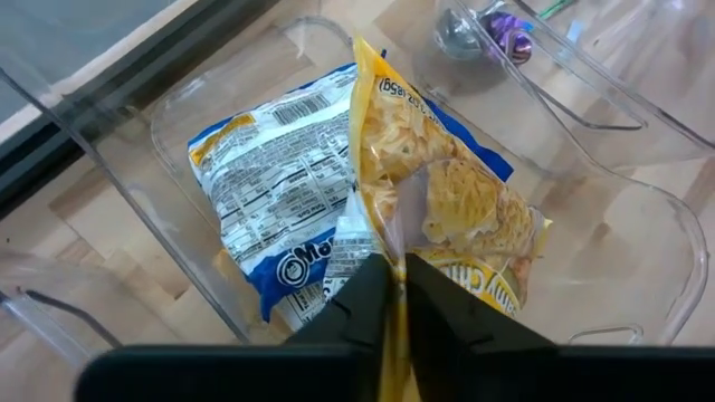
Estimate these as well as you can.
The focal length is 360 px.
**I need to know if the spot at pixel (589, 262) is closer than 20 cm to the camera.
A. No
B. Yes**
A

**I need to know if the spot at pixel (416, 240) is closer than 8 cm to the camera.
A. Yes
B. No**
B

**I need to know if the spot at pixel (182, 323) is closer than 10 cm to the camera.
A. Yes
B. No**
B

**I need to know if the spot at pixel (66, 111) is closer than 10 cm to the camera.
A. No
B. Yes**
A

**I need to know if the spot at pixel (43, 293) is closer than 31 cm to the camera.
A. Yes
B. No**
A

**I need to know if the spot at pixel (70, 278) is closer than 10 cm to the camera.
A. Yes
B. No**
B

